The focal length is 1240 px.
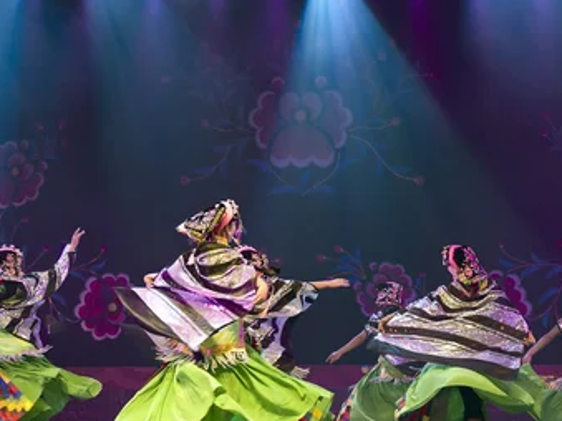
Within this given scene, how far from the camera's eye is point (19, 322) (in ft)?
28.5

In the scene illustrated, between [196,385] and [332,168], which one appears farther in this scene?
[332,168]

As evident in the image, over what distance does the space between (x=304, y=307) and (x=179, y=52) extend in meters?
3.55

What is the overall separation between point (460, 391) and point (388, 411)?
121cm

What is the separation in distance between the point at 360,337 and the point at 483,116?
7.41 feet

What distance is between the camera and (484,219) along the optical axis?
1055cm

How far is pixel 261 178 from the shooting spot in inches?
424

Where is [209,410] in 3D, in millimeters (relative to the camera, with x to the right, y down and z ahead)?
(-386, 1083, 6752)

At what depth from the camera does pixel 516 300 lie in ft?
34.2

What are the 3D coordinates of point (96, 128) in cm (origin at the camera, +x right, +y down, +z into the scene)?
(-163, -73, 1097)

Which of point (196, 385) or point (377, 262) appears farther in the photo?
point (377, 262)

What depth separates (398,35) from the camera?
35.4 ft

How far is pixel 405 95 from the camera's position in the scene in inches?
423

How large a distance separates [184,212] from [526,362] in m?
3.23

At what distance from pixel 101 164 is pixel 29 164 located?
0.68 m

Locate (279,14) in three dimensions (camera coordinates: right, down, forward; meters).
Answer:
(-0.01, -1.72, 10.86)

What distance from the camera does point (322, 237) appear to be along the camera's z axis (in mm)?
10638

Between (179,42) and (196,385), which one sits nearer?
(196,385)

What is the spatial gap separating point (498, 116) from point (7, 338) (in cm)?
460

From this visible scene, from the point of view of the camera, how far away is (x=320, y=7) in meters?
10.8

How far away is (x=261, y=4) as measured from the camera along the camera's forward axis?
10902 mm
